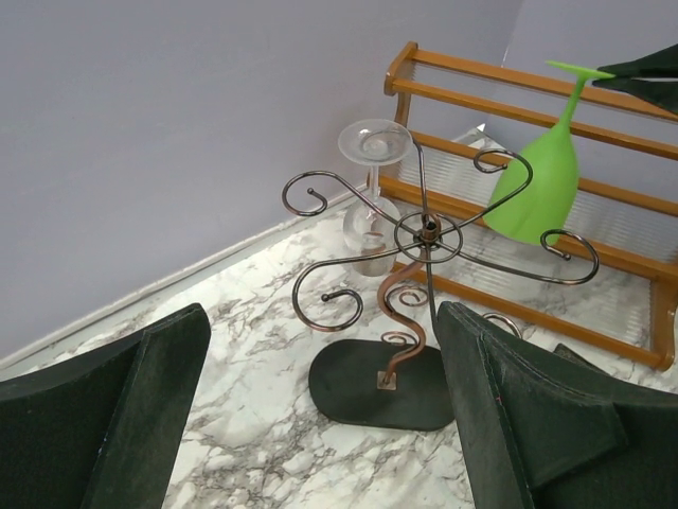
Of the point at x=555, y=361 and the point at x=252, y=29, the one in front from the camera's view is the point at x=555, y=361.
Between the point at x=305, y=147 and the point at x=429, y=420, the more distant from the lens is the point at x=305, y=147.
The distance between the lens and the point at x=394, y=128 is 40.1 cm.
